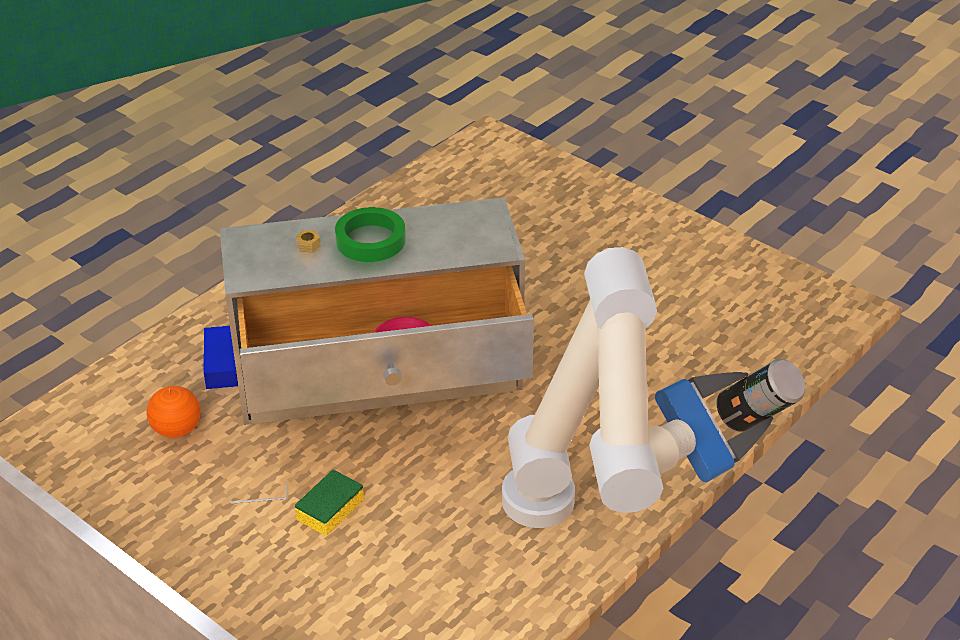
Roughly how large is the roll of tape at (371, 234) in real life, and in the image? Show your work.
Physical span ≈ 10.3 cm
Endpoints: (335, 234), (404, 234)
Span in the image = 404 - 335 = 69 px
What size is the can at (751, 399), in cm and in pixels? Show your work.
Physical span ≈ 13.1 cm
Endpoints: (721, 417), (800, 372)
Span in the image = √((800 - 721)² + (417 - 372)²) = 91 px
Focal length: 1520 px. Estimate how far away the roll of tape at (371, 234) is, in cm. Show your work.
Depth = focal length · physical span / span in the image = 1520 · 10.3 / 69 = 226.9 cm
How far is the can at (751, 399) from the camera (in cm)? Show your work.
Depth = focal length · physical span / span in the image = 1520 · 13.1 / 91 = 218.8 cm
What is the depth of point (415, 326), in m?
2.318
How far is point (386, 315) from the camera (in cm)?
233.0
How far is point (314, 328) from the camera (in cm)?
232.1
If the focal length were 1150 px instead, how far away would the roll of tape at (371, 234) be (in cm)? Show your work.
Depth = focal length · physical span / span in the image = 1150 · 10.3 / 69 = 171.7 cm
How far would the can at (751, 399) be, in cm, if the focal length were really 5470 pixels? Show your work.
Depth = focal length · physical span / span in the image = 5470 · 13.1 / 91 = 787.4 cm
